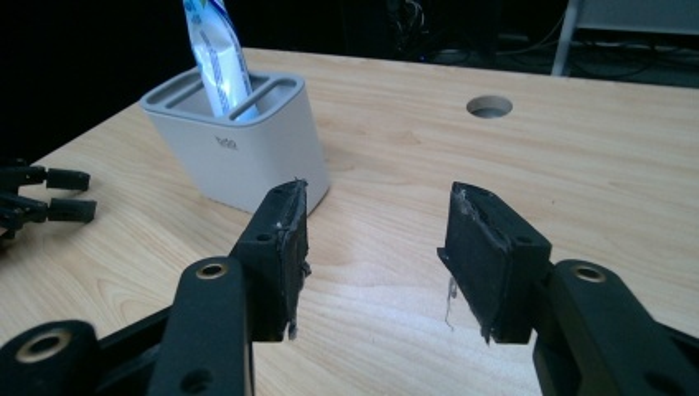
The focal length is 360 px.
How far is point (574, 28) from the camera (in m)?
1.382
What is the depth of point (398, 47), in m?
1.761
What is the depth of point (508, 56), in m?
1.820
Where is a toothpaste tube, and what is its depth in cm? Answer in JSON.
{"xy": [216, 50], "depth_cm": 29.8}
